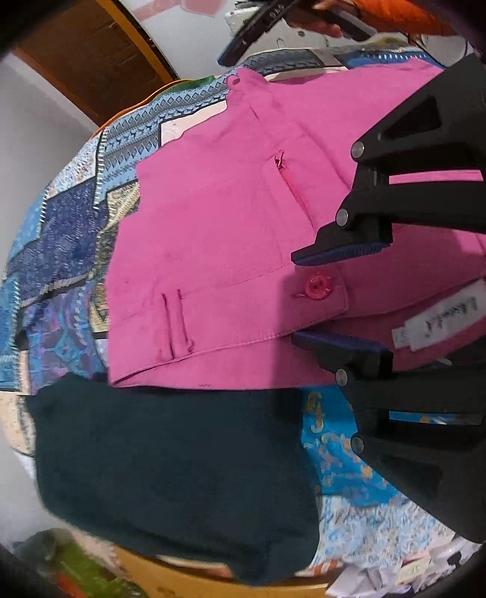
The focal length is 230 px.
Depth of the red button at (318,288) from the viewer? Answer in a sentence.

Along the camera's viewing axis, the red button at (318,288) is 4.8 inches out.

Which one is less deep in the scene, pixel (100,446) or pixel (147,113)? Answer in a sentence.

For pixel (100,446) versus pixel (147,113), closer to the camera is pixel (100,446).

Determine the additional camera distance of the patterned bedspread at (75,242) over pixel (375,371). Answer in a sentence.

Compared with pixel (375,371), the patterned bedspread at (75,242) is farther from the lens by 10.0 inches.

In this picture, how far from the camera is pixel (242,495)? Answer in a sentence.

Pixel (242,495) appears at a camera distance of 4.2 inches.

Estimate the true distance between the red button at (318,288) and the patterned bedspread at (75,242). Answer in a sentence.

In the real scene, the red button at (318,288) and the patterned bedspread at (75,242) are separated by 15.6 inches, point to point.

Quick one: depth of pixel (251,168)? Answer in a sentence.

The estimated depth of pixel (251,168) from the camera is 7.2 inches.

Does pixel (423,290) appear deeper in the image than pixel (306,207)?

no

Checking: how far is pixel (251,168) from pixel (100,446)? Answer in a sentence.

Between pixel (251,168) and pixel (100,446), the distance is 10.8 inches.

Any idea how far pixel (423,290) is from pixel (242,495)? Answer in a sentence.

The straight-line distance between pixel (423,290) and pixel (242,495) is 6.4 inches.

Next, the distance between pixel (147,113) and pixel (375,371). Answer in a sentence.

Measured in 3D, the distance from pixel (147,113) to pixel (375,371) is 18.5 inches.

